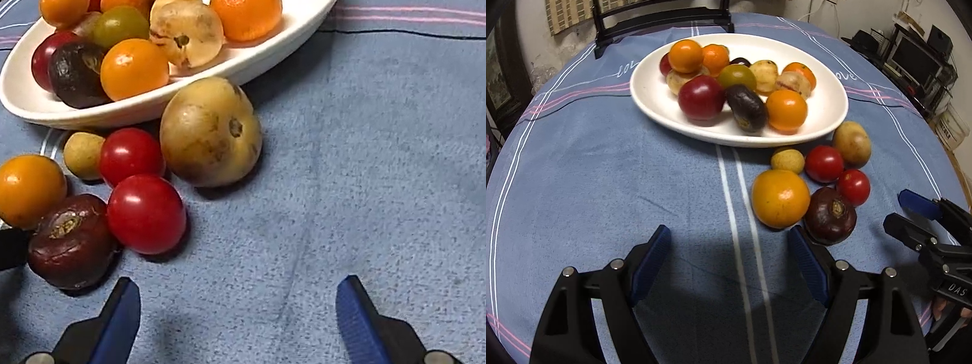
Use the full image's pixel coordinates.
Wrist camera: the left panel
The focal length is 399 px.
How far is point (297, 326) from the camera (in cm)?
12.3
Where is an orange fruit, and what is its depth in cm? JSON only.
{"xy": [28, 190], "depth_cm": 16.2}
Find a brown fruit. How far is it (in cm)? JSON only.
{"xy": [210, 132], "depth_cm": 14.7}
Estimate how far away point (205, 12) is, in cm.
20.1
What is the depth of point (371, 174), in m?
0.155
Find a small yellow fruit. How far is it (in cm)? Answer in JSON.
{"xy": [82, 154], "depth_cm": 18.2}
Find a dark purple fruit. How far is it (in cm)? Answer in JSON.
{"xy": [71, 240], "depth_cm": 14.4}
